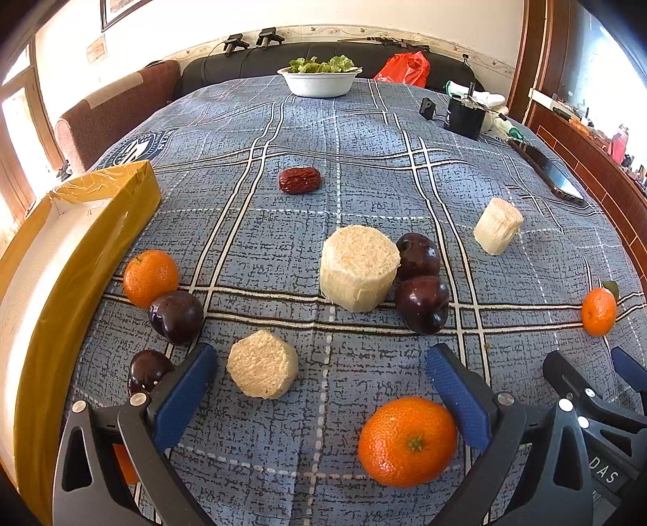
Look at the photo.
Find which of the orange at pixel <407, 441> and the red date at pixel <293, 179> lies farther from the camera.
the red date
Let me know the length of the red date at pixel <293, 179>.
3.1 cm
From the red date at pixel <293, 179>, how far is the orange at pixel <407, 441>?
17.0 cm
